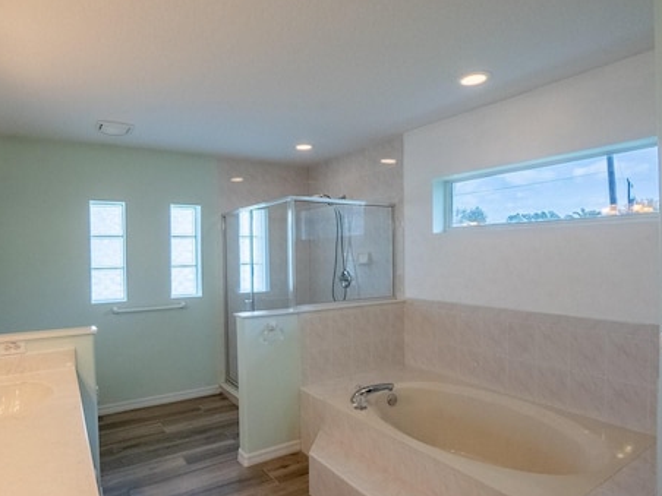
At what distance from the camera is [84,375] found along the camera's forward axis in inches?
86.2

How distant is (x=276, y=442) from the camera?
290cm

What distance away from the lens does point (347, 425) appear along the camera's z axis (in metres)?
2.48

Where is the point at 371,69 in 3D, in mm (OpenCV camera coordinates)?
(215, -964, 2270)

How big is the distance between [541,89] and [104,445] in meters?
3.90

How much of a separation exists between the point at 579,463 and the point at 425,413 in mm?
963

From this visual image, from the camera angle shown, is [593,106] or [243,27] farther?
[593,106]

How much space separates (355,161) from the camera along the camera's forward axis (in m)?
4.13

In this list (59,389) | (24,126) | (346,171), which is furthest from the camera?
(346,171)

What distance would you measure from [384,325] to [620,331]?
161 cm

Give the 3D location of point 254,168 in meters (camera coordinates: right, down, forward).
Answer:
(-0.83, -0.85, 4.45)

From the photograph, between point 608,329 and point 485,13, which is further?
point 608,329

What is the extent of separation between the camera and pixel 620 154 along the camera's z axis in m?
2.37

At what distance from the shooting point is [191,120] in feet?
9.98

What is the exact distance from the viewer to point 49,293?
11.2 feet

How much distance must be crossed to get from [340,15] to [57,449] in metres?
1.87

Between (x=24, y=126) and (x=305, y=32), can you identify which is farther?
(x=24, y=126)

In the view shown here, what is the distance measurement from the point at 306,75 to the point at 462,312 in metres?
1.97

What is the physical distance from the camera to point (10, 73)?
218 centimetres

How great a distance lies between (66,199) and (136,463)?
225cm

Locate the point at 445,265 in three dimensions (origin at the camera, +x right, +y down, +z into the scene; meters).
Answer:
(0.89, 0.14, 3.21)

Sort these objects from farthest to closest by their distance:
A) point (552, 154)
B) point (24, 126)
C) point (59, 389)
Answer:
point (24, 126), point (552, 154), point (59, 389)

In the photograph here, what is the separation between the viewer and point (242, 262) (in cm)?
401
